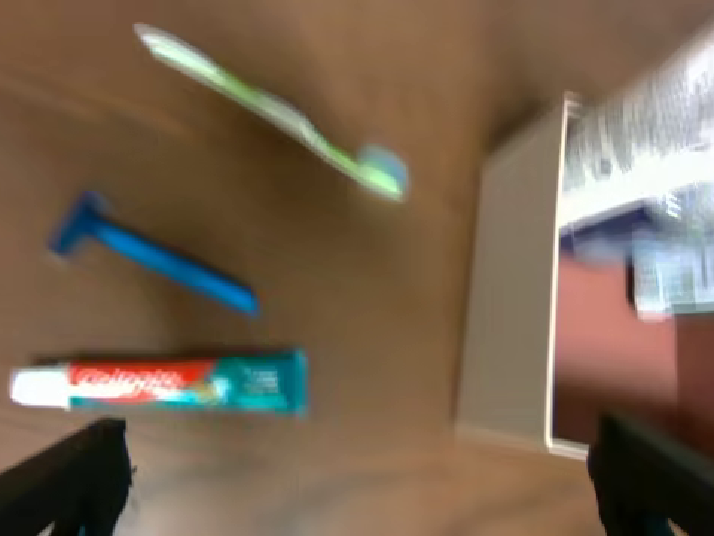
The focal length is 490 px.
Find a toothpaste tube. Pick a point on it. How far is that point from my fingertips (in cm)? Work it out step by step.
Where the fingertips would meet: at (344, 440), depth ≈ 9.5 cm
Toothpaste tube: at (259, 381), depth ≈ 27.2 cm
Forward = object depth - fingertip depth = 27.2 - 9.5 = 17.7 cm
Right of the fingertips ≈ -5.0 cm
Down from the fingertips ≈ 3.0 cm
Distance = √(forward² + right² + down²) = √(17.7² + (-5.0)² + 3.0²) = 18.6 cm
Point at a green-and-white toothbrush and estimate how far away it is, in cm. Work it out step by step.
Position in the image: (378, 168)
Opposite edges: (145, 45), (407, 184)
Span in the image = √((407 - 145)² + (184 - 45)²) = 297 px
Actual span ≈ 18.8 cm
Depth = focal length × actual span / span in the image = 490 × 18.8 / 297 = 31.0 cm
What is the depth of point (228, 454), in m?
0.270
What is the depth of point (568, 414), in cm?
33.7
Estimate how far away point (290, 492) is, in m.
0.275
